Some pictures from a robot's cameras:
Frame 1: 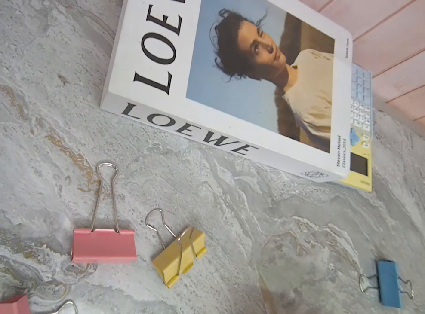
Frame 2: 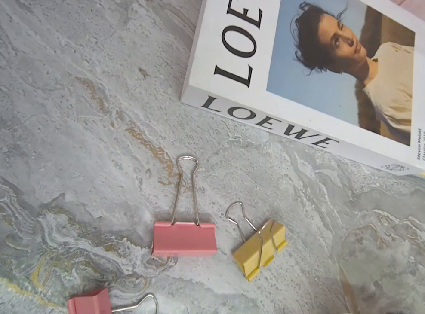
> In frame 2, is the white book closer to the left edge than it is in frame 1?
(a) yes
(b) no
(b) no
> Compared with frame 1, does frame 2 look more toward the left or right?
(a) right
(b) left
(b) left
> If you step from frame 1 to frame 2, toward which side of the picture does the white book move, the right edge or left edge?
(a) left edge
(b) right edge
(b) right edge
